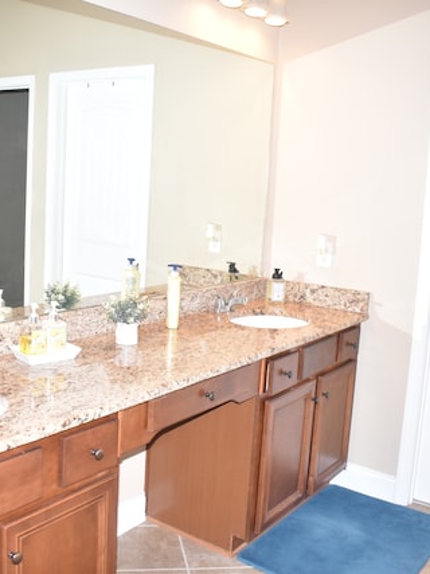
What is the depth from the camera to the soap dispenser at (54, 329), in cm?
221.5
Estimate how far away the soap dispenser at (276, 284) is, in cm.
346.3
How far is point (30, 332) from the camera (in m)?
2.152
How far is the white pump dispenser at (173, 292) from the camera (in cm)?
276.0
